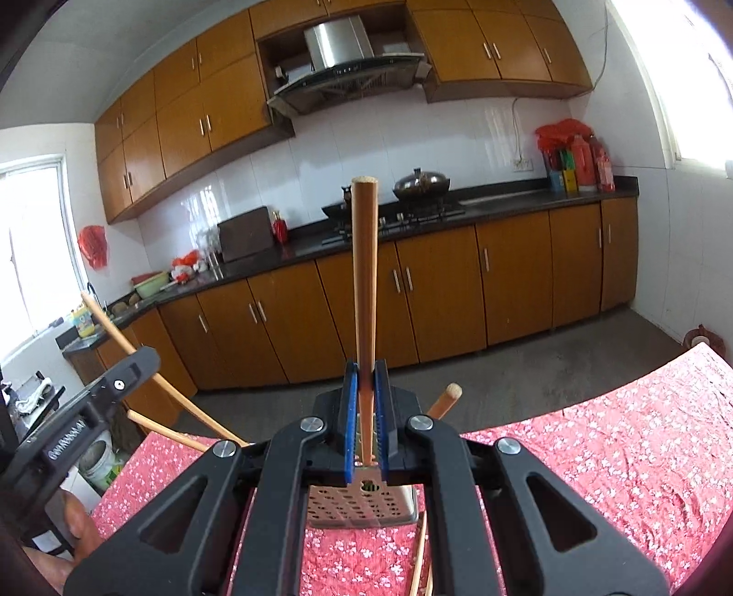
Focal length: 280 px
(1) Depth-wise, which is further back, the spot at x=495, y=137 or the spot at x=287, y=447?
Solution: spot at x=495, y=137
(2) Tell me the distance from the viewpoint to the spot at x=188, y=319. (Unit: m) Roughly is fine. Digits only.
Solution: 1.5
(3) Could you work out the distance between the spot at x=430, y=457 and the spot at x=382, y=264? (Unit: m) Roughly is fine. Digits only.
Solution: 1.2
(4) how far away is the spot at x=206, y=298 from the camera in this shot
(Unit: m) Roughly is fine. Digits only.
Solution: 1.4
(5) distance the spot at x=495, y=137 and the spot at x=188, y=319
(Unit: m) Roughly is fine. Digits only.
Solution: 2.3
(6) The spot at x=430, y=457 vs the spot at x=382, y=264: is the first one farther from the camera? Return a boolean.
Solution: False
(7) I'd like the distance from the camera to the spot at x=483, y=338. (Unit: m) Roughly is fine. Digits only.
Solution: 1.4
